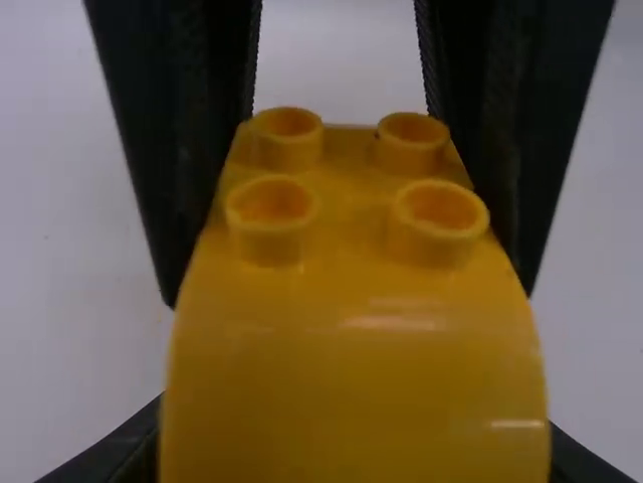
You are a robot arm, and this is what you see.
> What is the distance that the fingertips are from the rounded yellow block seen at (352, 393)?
about 6.5 cm
